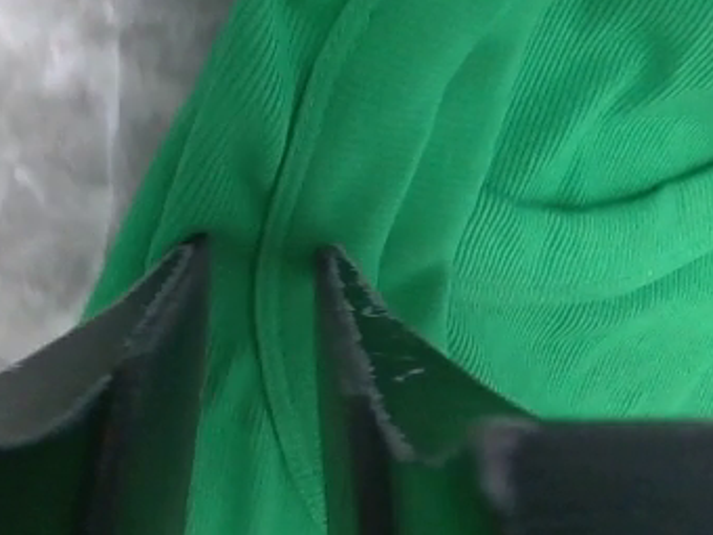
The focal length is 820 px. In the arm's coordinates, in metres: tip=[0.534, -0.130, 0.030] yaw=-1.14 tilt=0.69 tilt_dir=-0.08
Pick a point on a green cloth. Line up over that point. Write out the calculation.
Green cloth: at (628, 135)
Spot straight below the gripper: (255, 254)
Offset right in the picture ~ 0.082 m
Offset up in the picture ~ 0.015 m
Picture right, in the arm's axes = (cos(yaw), sin(yaw)) = (cos(-1.14), sin(-1.14)) = (0.418, -0.909)
Picture up, in the arm's axes = (-sin(yaw), cos(yaw)) = (0.909, 0.418)
Move = offset right * picture right + offset up * picture up = 0.082 * (0.418, -0.909) + 0.015 * (0.909, 0.418) = (0.048, -0.068) m
New position = tip + move = (0.534, -0.130) + (0.048, -0.068) = (0.582, -0.198) m
Length of the move = sqrt(0.048**2 + (-0.068)**2) = 0.083 m
Lined up before the move (within 0.02 m)? 0.083 >= 0.02, so no
